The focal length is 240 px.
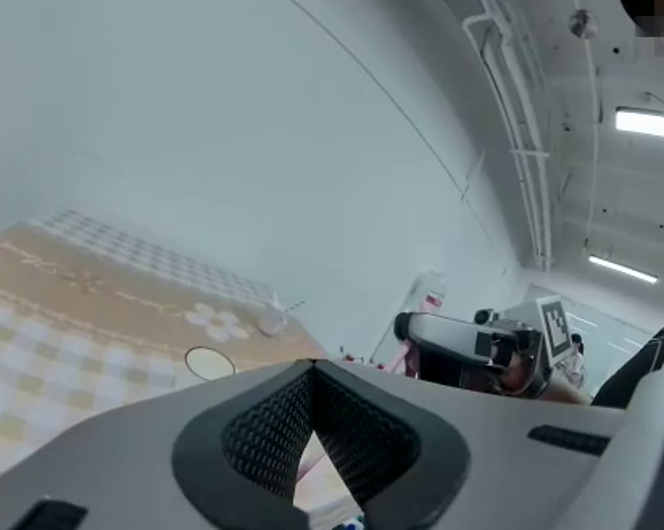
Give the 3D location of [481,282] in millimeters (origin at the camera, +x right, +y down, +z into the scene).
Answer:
(2013, 269, 3066)

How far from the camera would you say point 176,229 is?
0.95m

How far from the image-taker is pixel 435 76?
1.52 meters

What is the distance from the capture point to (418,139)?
1.61 metres

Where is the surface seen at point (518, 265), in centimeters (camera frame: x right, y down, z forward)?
(345.5, 6.8, 398.8)

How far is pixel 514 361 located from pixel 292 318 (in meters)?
0.88

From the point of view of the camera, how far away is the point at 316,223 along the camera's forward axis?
1.36 m

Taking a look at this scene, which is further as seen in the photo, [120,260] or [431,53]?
[431,53]

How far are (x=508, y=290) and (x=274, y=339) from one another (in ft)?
15.77

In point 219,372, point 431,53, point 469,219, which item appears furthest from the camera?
point 469,219

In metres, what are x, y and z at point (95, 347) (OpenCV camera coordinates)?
(-0.387, 0.149, 0.296)

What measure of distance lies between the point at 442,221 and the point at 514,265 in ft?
9.62

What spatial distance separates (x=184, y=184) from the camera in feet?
2.97

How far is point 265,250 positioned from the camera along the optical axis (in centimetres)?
123.6

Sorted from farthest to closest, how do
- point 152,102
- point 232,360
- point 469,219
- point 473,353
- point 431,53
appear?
point 469,219 → point 431,53 → point 152,102 → point 232,360 → point 473,353

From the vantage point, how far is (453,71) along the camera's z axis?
5.329 ft

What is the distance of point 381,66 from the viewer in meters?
1.24

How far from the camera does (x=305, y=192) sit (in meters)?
1.25

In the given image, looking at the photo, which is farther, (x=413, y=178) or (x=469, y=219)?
(x=469, y=219)

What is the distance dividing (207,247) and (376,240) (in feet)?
3.59

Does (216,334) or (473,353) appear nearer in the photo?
(473,353)

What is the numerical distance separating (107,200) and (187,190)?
348mm

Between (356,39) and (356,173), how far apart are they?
2.726ft
